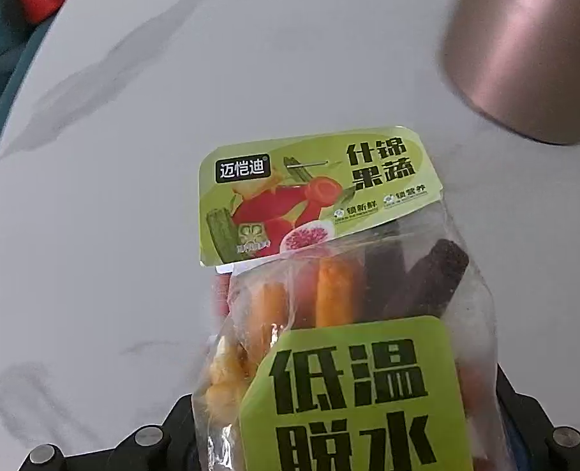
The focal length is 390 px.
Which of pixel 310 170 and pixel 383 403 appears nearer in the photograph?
pixel 383 403

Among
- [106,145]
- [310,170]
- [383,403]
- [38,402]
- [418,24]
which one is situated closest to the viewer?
[383,403]

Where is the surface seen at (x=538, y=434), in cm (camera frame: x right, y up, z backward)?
(5.2, -4.3, -6.3)

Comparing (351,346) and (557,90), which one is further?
(557,90)

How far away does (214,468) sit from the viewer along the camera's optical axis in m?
0.070

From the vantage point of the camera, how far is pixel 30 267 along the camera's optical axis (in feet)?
0.626

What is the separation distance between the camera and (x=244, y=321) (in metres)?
0.090

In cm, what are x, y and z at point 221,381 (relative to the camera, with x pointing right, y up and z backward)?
(-1.6, -3.2, -8.2)

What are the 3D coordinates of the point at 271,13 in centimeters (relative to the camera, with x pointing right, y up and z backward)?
(-2.1, 17.7, -27.8)

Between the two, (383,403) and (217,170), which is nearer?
(383,403)

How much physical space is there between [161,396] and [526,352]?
165mm

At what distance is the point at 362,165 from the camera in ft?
0.366

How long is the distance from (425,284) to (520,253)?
0.120 m

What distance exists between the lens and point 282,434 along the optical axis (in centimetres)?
6.4

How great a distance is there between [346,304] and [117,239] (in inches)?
5.95

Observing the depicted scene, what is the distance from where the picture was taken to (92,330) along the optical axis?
171 millimetres

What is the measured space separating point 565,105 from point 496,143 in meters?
0.050

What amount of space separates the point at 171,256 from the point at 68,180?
0.097 metres

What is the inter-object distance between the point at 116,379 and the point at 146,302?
3.9 cm

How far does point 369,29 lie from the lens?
26.0 centimetres

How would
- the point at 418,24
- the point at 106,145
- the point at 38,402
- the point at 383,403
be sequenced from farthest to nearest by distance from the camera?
the point at 418,24
the point at 106,145
the point at 38,402
the point at 383,403

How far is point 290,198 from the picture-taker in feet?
0.359

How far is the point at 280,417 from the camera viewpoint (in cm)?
6.6
